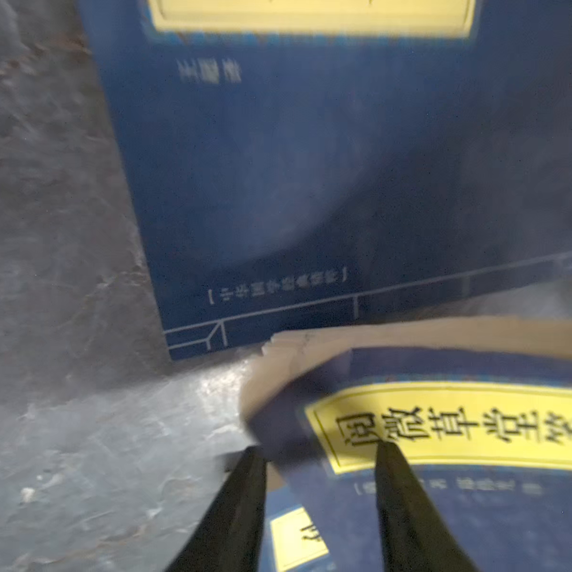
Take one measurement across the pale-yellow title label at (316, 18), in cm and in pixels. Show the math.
True span ≈ 9.2 cm
Opposite edges: (151, 18), (473, 18)
Span in pixels = 473 − 151 = 322 px
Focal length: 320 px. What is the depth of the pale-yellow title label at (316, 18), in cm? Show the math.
Depth = focal length × true span / span in pixels = 320 × 9.2 / 322 = 9.1 cm
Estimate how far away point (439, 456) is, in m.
0.09
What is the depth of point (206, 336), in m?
0.11
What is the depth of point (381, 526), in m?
0.09
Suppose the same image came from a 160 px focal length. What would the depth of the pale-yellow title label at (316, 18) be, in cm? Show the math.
Depth = focal length × true span / span in pixels = 160 × 9.2 / 322 = 4.6 cm
